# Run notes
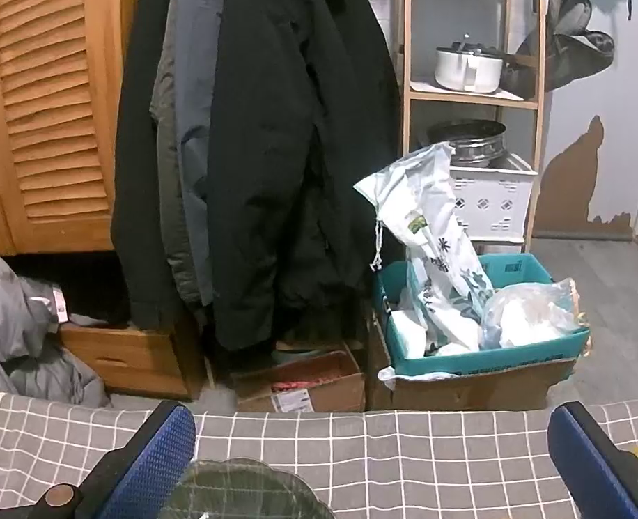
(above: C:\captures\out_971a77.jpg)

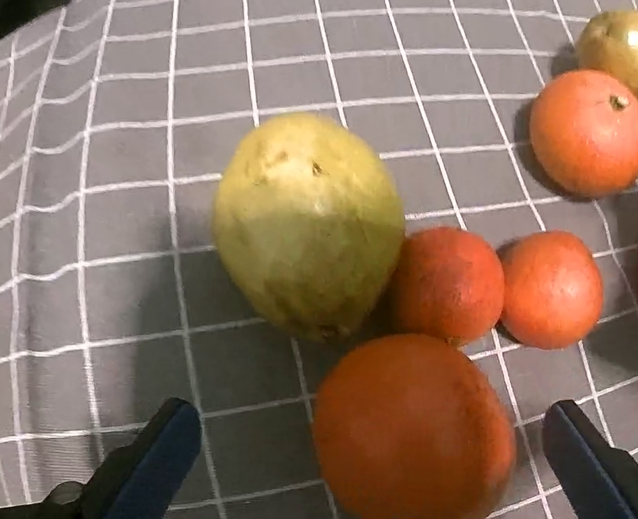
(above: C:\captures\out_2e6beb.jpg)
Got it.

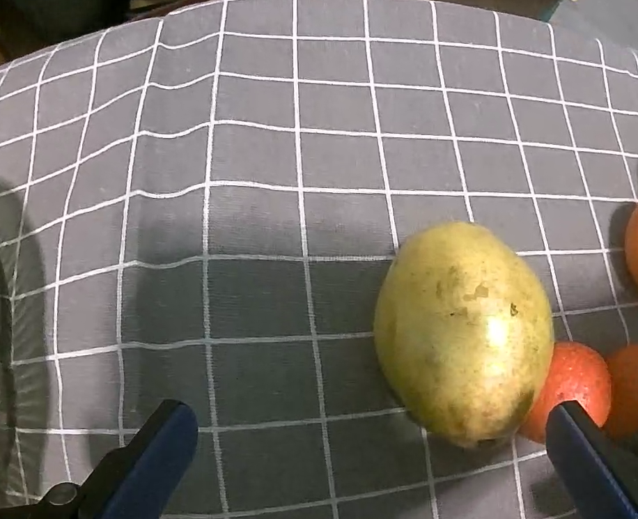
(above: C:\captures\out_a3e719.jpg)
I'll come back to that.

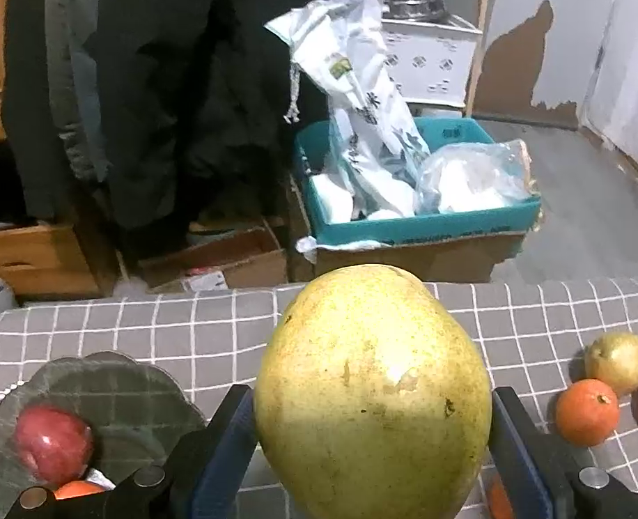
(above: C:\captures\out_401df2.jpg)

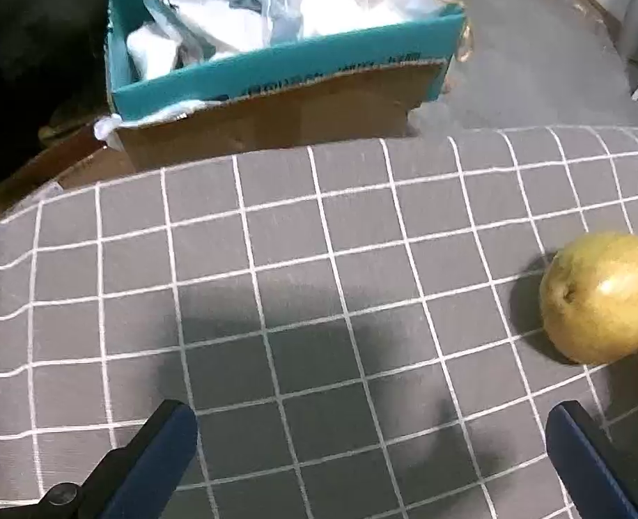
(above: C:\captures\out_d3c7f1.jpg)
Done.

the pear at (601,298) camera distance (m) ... 0.152
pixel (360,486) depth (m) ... 0.170
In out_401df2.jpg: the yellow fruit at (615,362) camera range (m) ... 0.313
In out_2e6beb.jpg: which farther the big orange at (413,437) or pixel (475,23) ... pixel (475,23)
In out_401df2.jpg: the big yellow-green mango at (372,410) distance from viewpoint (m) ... 0.082
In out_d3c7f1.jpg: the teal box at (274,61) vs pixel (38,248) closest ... pixel (38,248)
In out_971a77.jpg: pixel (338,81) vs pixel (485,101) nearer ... pixel (338,81)
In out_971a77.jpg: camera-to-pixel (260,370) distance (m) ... 0.929
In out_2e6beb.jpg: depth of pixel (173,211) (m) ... 0.170
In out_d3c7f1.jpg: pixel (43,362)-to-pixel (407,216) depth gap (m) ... 0.051
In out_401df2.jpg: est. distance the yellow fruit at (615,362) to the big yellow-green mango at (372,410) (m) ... 0.351
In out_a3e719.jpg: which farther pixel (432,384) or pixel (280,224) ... pixel (280,224)
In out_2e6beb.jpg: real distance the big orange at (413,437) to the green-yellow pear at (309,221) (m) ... 0.062
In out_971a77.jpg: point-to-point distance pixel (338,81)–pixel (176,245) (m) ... 0.371
